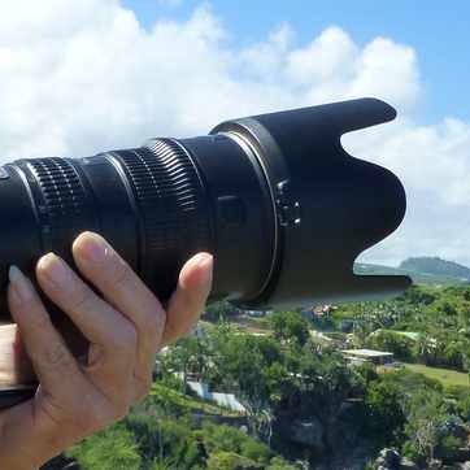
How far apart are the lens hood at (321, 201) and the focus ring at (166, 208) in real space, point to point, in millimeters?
91 millimeters
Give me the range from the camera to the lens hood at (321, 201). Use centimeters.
73.9 centimeters
